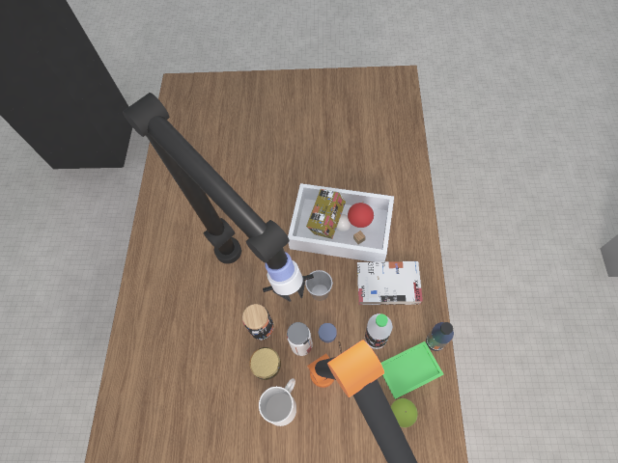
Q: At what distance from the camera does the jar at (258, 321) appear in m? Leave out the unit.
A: 1.22
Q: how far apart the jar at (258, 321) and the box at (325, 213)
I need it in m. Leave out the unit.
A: 0.38
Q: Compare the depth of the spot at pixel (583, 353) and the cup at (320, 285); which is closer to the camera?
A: cup at (320, 285)
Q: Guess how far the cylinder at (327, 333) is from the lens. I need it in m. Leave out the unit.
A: 1.30
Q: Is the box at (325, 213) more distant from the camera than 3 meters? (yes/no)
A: no
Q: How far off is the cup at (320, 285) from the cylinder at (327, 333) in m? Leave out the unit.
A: 0.16
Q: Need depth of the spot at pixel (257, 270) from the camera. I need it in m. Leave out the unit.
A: 1.43
